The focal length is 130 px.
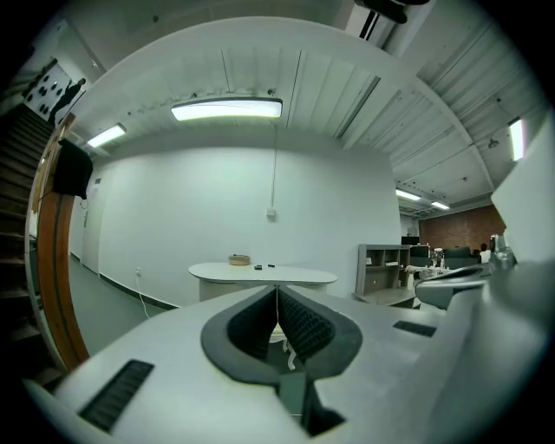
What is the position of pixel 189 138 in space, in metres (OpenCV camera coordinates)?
(-1.352, -1.280, 1.583)

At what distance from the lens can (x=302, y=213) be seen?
1.531 metres

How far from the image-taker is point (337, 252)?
1.492 m

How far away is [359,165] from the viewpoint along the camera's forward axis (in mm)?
1758

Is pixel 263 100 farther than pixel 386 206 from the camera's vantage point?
No

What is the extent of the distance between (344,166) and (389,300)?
71.58 inches

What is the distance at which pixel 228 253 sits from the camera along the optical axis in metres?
1.380

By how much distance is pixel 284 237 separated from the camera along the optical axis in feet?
4.808

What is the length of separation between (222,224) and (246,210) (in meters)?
0.321

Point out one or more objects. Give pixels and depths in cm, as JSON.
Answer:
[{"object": "table", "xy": [263, 274], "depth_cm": 98.4}]

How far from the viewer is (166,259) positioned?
1.287m

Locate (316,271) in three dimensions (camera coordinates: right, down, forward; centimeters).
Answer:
(37.2, 48.9, 119.9)

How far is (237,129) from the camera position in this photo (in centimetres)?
166.7

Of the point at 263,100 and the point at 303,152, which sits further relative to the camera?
the point at 303,152

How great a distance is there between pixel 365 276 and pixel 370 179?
4.705 feet

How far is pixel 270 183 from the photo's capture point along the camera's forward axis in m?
1.559

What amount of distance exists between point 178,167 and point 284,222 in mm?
1651
